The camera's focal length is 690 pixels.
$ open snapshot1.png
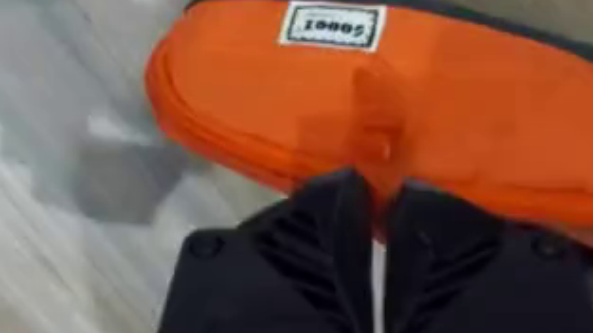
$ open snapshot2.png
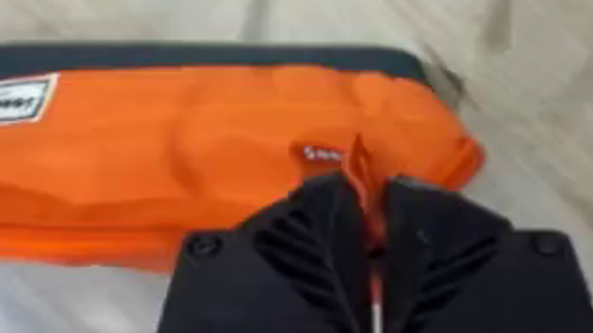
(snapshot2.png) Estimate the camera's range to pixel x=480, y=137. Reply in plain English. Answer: Pixel x=480, y=137 sits about 27.1 centimeters away.
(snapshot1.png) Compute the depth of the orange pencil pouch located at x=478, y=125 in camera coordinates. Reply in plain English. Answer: About 22.2 centimeters from the camera.
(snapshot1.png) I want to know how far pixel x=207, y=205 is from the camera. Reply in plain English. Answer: Somewhere near 35.0 centimeters.
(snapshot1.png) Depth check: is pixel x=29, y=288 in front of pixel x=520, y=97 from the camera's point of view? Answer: no
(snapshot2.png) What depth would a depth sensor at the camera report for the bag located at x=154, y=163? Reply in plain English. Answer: Estimated at 23.7 centimeters.
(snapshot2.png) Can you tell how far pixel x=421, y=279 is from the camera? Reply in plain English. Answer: Around 13.6 centimeters.
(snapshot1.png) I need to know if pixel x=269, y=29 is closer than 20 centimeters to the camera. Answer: no
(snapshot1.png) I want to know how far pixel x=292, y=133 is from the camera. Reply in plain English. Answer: The depth is 23.1 centimeters.
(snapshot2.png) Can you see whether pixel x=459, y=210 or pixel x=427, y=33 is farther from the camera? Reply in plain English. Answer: The farther one is pixel x=427, y=33.
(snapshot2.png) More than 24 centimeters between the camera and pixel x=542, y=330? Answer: no
